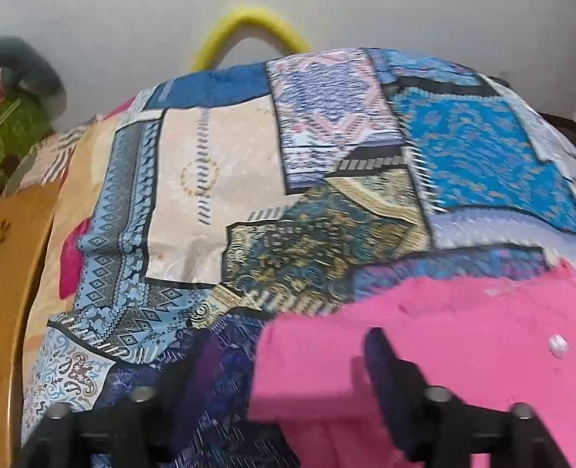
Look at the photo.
From the lens, the patchwork bed cover located at (239, 195) is about 36.8 cm away.
From the lens, point (72, 351) is about 22.0 cm away.
From the lens, point (506, 44) is about 102.6 cm away.
From the lens, point (165, 203) is about 36.3 cm away.
From the lens, point (232, 384) is about 18.8 cm away.
From the lens, point (392, 317) is about 20.1 cm away.
